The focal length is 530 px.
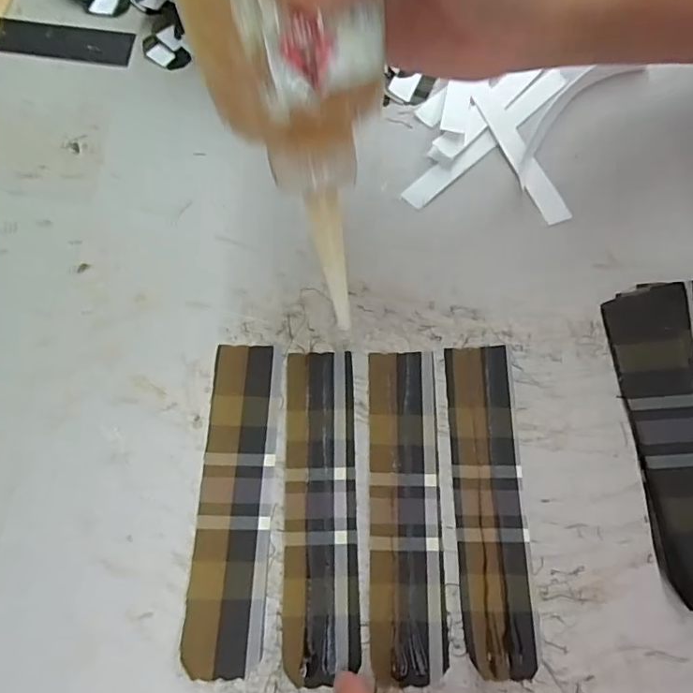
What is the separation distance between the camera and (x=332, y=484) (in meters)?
0.238

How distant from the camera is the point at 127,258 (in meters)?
0.286

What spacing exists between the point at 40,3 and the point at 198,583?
37.6 cm

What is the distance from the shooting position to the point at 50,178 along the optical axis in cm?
31.0

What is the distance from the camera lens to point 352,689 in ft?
0.630

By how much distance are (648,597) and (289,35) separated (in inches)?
9.76

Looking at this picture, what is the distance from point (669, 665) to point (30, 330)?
322mm

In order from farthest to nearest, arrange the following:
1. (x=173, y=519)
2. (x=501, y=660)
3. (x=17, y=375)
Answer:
(x=17, y=375) → (x=173, y=519) → (x=501, y=660)

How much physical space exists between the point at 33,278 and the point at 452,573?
25.1 centimetres

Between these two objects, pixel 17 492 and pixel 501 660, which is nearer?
pixel 501 660

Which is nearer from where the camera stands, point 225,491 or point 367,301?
point 225,491

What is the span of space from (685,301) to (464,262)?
0.363 feet

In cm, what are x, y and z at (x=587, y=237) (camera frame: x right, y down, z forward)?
(13.2, -5.9, 28.5)

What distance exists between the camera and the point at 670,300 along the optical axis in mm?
259

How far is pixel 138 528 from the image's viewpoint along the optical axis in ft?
0.757

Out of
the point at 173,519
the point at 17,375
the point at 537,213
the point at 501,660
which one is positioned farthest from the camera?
the point at 537,213

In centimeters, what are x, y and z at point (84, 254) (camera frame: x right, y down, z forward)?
(-13.7, -4.8, 28.6)

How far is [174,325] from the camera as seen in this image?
0.269m

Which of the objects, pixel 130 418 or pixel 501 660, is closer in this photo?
pixel 501 660

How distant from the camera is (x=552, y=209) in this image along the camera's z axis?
29.3cm

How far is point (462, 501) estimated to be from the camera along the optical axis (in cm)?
23.4

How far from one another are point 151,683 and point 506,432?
182 mm

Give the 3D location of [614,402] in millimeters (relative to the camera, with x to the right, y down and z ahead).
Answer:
(129, 27, 248)
